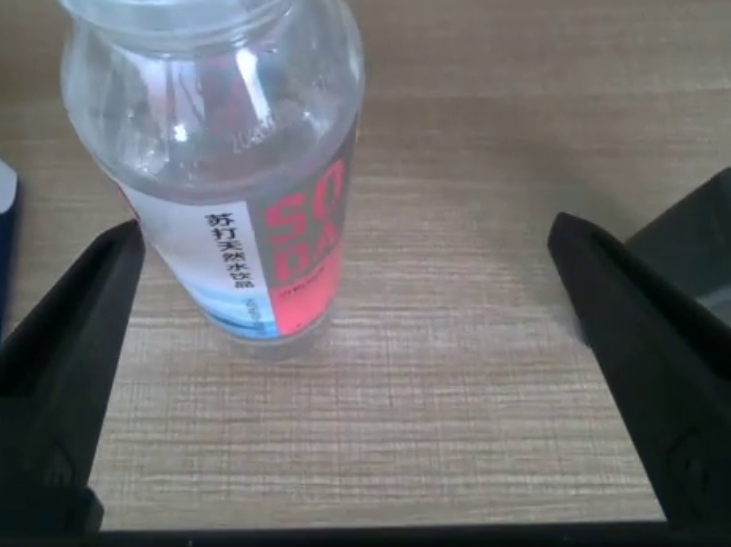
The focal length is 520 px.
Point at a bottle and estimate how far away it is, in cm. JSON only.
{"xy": [227, 169], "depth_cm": 8.7}
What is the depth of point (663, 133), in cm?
26.8
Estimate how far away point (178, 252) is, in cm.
11.3
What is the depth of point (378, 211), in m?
0.256
